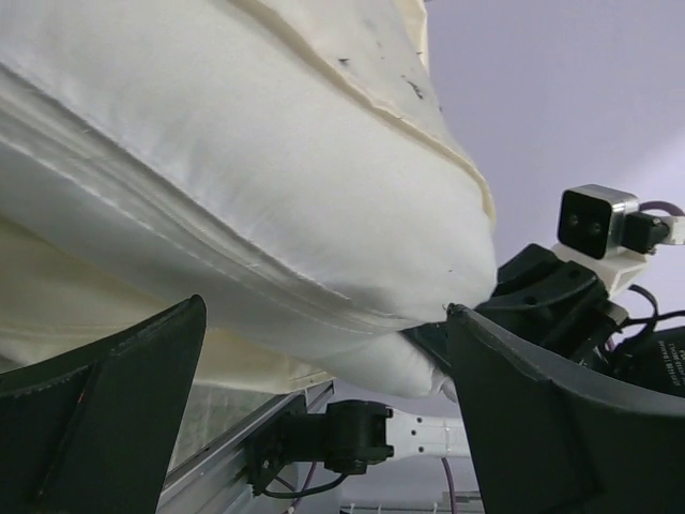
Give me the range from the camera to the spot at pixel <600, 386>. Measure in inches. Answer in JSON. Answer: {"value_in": 3.0}
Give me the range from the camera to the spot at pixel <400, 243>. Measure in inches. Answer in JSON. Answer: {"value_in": 6.3}
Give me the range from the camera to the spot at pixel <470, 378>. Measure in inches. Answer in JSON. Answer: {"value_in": 4.8}
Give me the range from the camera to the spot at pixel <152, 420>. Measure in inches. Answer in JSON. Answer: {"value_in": 4.3}
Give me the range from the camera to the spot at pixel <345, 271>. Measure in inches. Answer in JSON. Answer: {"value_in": 6.0}
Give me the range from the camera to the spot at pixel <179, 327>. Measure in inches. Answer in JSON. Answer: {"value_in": 5.0}
